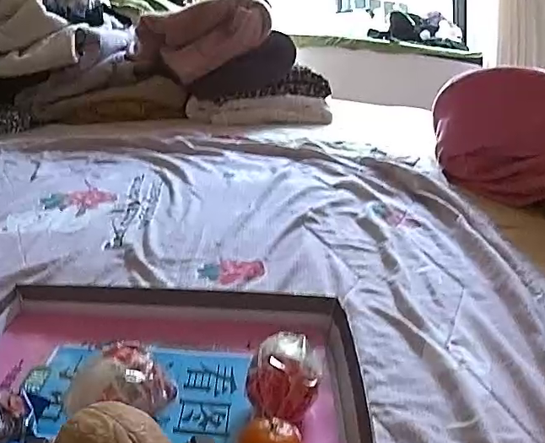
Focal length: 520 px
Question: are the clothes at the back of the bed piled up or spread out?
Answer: they're piled up in a stack.

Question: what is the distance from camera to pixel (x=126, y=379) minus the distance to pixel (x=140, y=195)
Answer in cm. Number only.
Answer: -45.2

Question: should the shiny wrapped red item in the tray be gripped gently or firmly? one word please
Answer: gently

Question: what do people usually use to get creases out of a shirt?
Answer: an iron

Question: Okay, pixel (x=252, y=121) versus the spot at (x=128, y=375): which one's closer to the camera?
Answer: spot at (x=128, y=375)

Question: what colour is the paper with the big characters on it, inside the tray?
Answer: light blue

